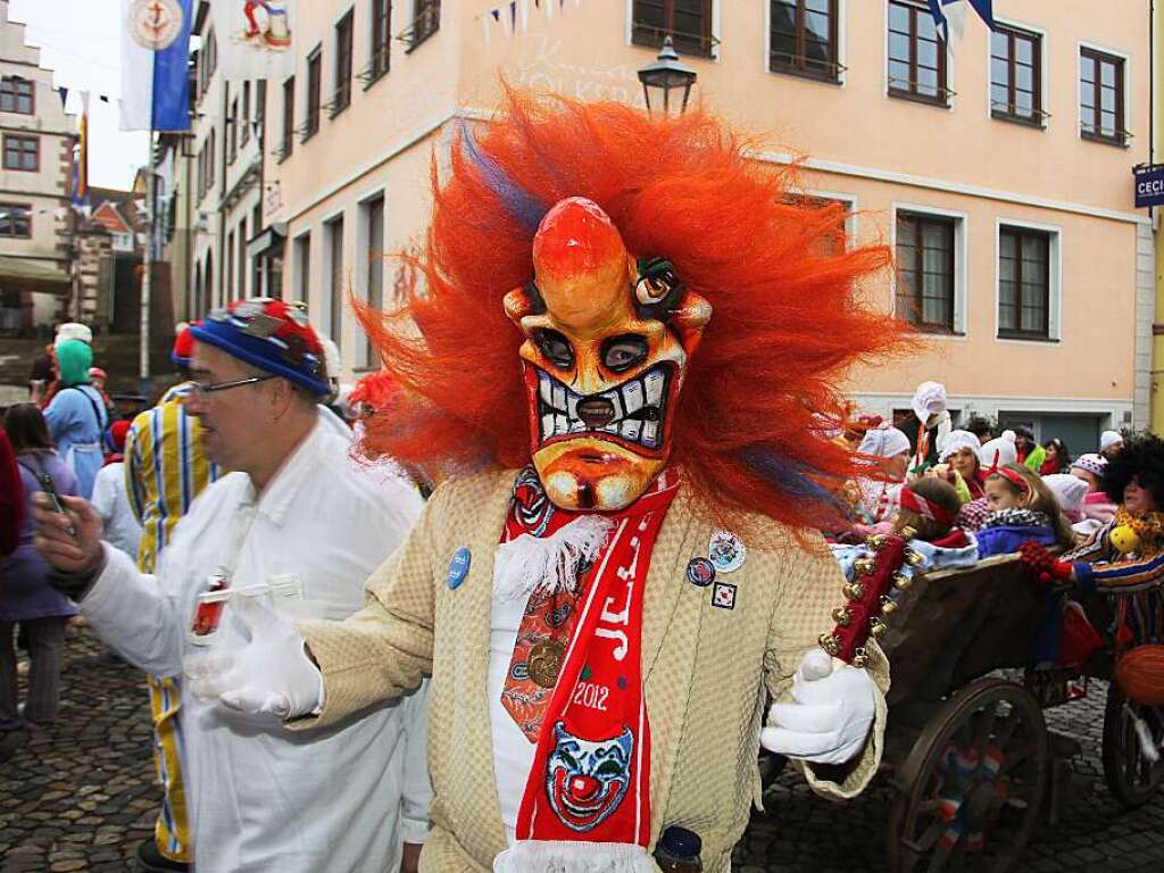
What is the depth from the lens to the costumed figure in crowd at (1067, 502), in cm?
593.0
